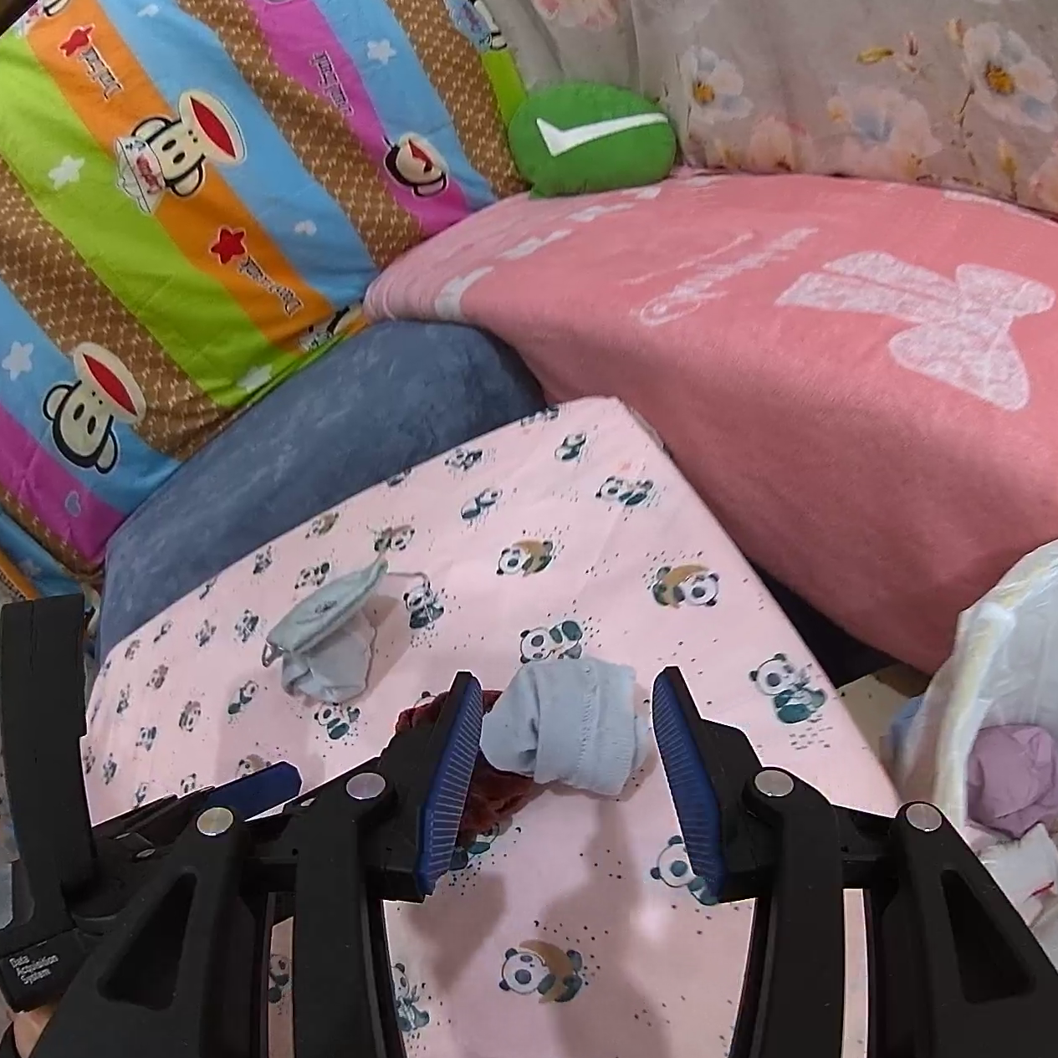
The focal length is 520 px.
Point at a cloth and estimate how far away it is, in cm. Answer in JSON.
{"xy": [564, 723], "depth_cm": 18.4}
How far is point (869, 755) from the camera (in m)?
0.180
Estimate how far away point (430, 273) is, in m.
0.738
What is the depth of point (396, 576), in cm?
33.9
